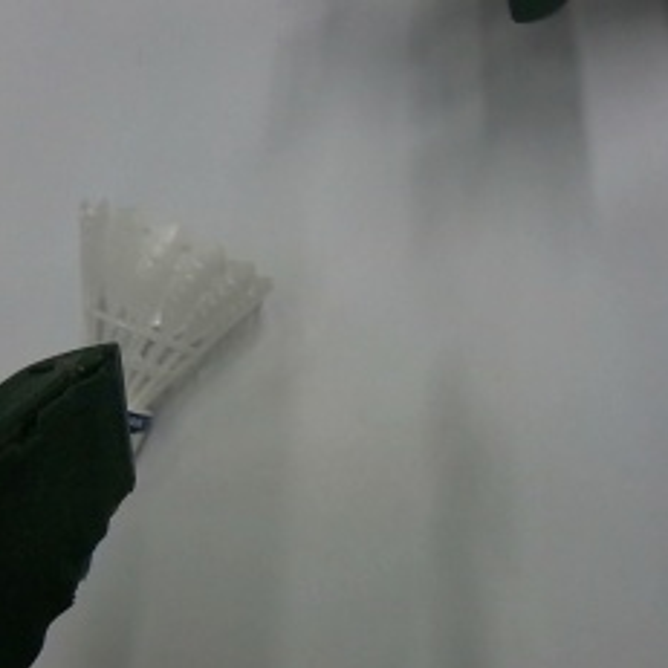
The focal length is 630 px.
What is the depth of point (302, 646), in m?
0.184
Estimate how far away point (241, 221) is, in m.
0.245
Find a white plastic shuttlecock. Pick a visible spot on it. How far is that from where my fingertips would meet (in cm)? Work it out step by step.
Where the fingertips would meet: at (432, 389), depth: about 11.4 cm
White plastic shuttlecock: at (172, 293), depth: about 18.5 cm
Ahead = object depth - fingertip depth = 18.5 - 11.4 = 7.1 cm
Right of the fingertips: about -7.0 cm
Down from the fingertips: about -2.3 cm
Total distance = sqrt(ahead^2 + right^2 + down^2) = sqrt(7.1^2 + (-7.0)^2 + (-2.3)^2) = 10.2 cm
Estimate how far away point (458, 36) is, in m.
0.277
